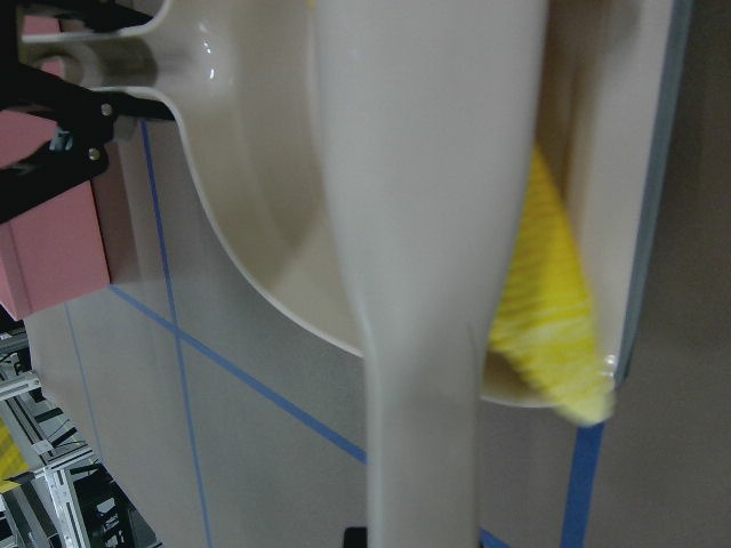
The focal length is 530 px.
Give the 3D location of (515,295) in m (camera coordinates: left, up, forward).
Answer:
(-0.049, -0.007, 0.173)

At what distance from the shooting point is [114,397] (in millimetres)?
747

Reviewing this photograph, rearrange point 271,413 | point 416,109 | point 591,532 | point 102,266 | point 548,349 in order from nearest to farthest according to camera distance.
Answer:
1. point 416,109
2. point 548,349
3. point 591,532
4. point 271,413
5. point 102,266

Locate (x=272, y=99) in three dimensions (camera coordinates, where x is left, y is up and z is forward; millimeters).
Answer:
(43, 79, 242)

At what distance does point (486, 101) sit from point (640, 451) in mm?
153

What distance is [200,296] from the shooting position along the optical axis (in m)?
0.45

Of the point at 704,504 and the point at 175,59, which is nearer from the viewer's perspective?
the point at 704,504

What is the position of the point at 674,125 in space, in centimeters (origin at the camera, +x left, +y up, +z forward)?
(-9.6, 4.6, 16.4)

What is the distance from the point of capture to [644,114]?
0.513 ft

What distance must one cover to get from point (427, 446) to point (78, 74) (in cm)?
21.8

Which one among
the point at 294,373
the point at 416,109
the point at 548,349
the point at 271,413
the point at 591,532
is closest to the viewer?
the point at 416,109

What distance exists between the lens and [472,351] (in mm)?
124

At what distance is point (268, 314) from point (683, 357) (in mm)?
264

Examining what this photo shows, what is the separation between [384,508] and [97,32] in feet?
0.72

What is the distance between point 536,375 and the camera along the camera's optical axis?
175 mm

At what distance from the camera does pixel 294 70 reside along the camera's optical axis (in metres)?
0.24

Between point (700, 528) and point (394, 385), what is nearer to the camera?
point (394, 385)

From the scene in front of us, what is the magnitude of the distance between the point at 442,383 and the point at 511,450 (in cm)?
14.8

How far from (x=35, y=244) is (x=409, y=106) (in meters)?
0.55

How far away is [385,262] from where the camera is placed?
0.13 metres

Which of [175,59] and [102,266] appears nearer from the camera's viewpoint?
[175,59]

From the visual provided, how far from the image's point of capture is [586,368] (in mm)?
174

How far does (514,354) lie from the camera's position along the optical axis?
0.575 ft
